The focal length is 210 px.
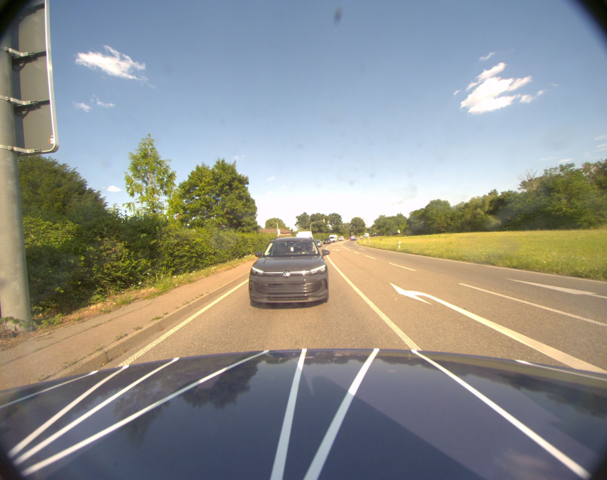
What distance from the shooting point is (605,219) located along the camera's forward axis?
36.2 meters

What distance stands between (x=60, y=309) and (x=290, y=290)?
4968 mm

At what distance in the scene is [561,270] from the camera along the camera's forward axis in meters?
7.71

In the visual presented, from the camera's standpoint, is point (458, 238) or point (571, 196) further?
point (571, 196)

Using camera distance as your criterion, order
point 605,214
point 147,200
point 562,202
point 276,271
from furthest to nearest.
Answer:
point 562,202 → point 605,214 → point 147,200 → point 276,271

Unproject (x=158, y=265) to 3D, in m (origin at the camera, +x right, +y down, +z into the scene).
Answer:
(-5.10, 0.80, 7.46)

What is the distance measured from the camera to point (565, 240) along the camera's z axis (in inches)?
679

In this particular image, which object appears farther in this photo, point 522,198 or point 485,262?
point 522,198

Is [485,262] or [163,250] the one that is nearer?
[163,250]

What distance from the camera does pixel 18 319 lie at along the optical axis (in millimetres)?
3471

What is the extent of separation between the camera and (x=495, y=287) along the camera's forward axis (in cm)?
648

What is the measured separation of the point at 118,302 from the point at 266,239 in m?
18.5

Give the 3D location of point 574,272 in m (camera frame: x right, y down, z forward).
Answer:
(9.01, 1.00, 7.12)

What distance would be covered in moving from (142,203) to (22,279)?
37.7ft

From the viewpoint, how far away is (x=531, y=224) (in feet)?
157

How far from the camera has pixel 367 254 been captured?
20.5 metres

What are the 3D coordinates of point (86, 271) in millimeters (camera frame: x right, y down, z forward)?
(-5255, 705, 5133)

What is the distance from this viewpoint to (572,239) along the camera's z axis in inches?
694

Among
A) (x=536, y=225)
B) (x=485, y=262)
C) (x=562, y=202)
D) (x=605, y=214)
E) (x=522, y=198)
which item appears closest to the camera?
(x=485, y=262)

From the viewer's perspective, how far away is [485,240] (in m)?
22.6

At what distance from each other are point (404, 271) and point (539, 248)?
38.7 ft

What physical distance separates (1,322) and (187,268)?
21.1ft

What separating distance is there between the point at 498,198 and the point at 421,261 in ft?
250
